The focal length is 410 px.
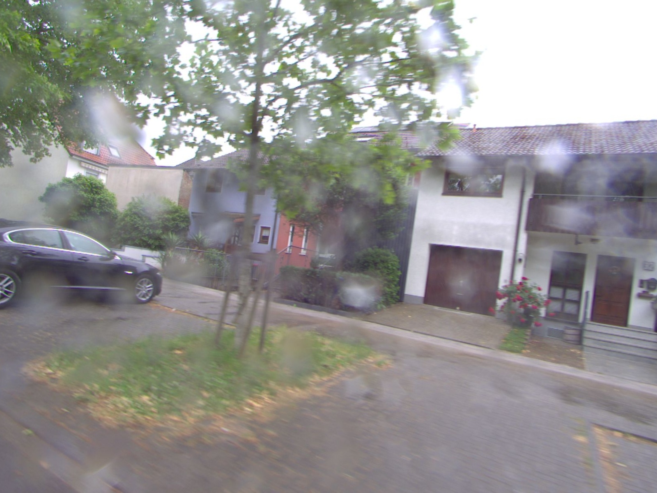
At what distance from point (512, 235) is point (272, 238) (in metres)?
11.9

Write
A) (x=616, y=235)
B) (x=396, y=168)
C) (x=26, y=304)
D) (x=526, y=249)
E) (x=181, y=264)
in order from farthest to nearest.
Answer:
1. (x=181, y=264)
2. (x=526, y=249)
3. (x=616, y=235)
4. (x=26, y=304)
5. (x=396, y=168)

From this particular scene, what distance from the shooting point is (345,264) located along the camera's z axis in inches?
610

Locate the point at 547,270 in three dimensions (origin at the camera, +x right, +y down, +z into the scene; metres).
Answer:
(7.37, 0.79, 13.94)

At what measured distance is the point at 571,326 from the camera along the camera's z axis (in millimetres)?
13395

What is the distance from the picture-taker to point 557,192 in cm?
1407

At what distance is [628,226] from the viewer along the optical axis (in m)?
11.8

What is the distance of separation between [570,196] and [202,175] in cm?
1917

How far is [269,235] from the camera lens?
21.3m

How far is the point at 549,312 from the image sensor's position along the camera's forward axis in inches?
542

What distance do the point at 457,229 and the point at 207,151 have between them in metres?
9.86

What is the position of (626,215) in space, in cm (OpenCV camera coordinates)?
(849, -85, 1191)

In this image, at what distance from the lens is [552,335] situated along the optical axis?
13607 millimetres

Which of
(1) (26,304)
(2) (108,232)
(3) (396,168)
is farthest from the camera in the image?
(2) (108,232)

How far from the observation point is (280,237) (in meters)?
21.0

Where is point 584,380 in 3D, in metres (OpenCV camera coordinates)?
(4.73, 2.38, 7.61)

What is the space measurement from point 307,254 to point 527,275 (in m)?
9.82

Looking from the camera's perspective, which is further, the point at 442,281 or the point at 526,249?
the point at 442,281

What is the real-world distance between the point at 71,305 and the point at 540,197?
560 inches

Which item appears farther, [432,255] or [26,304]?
[432,255]

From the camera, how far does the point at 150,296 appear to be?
363 inches

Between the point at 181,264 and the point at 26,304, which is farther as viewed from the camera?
the point at 181,264

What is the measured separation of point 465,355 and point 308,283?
546 cm
